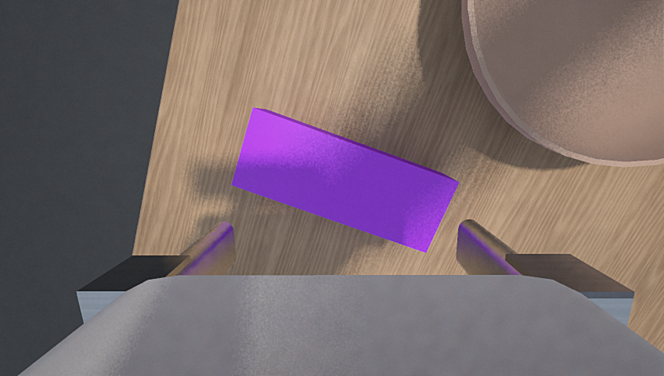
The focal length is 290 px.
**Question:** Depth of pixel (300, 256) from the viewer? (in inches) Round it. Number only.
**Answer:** 10

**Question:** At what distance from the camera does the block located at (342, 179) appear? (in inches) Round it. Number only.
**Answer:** 8

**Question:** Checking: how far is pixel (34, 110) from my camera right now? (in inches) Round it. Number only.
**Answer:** 39

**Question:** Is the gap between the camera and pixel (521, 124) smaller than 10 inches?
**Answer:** Yes.

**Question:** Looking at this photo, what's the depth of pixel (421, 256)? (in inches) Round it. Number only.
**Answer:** 10

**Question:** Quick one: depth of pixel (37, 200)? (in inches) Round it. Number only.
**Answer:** 42

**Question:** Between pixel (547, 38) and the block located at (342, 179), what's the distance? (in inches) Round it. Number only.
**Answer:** 7

